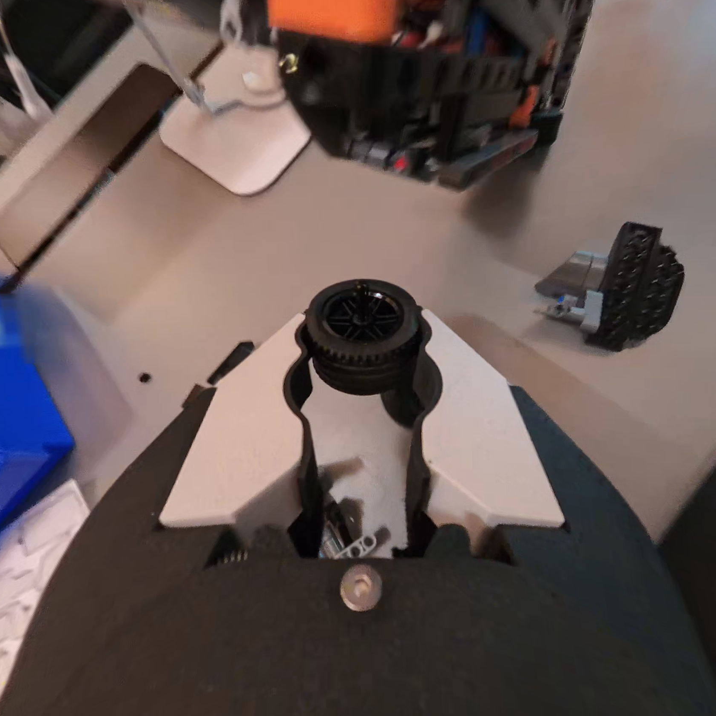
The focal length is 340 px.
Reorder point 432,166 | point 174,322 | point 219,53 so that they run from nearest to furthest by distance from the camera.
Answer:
point 432,166 < point 174,322 < point 219,53

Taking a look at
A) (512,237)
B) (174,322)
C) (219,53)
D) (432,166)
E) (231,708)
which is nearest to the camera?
(231,708)

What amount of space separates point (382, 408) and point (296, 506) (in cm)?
13.4

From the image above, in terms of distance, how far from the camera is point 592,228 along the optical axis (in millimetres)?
196

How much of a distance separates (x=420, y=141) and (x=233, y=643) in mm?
120

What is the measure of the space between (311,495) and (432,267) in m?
0.156

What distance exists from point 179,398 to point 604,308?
0.271m

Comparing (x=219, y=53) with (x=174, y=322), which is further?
(x=219, y=53)

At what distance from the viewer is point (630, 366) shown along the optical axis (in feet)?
0.570

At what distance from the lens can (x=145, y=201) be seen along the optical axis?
31.8 cm

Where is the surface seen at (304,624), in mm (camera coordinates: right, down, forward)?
(-7, 35, 47)

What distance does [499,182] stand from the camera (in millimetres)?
220

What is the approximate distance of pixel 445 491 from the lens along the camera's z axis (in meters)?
0.068

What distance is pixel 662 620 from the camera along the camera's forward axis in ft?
0.162

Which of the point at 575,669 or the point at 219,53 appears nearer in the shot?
the point at 575,669

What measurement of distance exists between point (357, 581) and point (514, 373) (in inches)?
6.46

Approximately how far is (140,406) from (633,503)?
0.308 metres

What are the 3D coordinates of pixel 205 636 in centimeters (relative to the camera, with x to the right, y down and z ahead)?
(-2.0, 3.6, 4.6)

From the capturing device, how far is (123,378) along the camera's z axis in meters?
0.270

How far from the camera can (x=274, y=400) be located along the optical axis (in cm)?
8.8

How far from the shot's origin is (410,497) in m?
0.183

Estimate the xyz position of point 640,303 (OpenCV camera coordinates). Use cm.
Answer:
(14.3, -2.8, 17.0)

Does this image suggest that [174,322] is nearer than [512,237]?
No
